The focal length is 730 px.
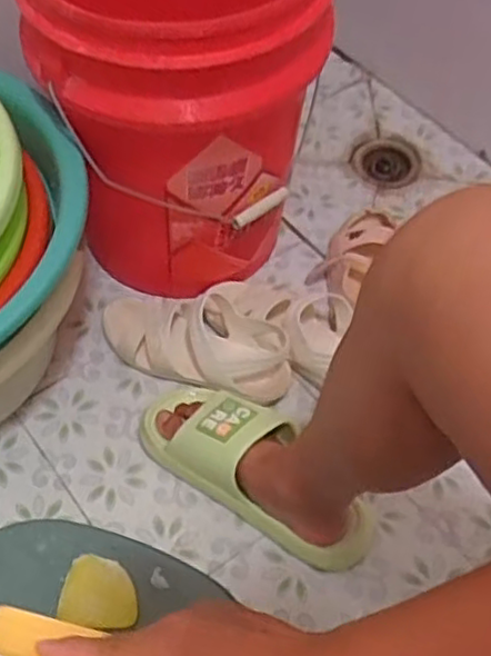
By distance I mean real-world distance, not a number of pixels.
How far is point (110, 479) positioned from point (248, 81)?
0.43 m

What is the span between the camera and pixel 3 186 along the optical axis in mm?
752

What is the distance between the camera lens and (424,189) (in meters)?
1.16

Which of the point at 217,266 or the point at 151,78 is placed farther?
the point at 217,266

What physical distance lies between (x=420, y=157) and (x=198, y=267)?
17.86 inches

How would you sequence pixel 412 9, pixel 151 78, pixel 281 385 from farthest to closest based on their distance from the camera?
pixel 412 9, pixel 281 385, pixel 151 78

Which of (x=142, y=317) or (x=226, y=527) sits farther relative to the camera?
(x=142, y=317)

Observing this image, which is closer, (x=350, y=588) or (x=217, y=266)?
(x=350, y=588)

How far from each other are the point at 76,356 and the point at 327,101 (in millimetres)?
629

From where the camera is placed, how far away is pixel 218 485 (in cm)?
77.3

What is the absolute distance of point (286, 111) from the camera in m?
0.81

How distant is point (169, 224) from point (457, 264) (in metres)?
0.54

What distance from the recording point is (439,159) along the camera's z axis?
3.892ft

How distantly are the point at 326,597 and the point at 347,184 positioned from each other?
64.0cm

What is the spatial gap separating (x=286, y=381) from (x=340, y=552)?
20.5 centimetres

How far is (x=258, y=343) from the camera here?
35.84 inches

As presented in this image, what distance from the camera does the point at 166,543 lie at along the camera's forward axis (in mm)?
777

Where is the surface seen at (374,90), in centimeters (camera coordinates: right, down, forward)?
(20.8, -38.4, 129.8)

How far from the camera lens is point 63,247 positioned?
77.9 centimetres

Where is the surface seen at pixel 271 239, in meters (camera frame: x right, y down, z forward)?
(0.031, -0.109, 0.975)

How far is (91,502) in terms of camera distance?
2.614 feet

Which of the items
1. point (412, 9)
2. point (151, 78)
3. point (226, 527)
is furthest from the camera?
point (412, 9)

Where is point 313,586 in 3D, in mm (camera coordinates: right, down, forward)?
(71, 274, 754)
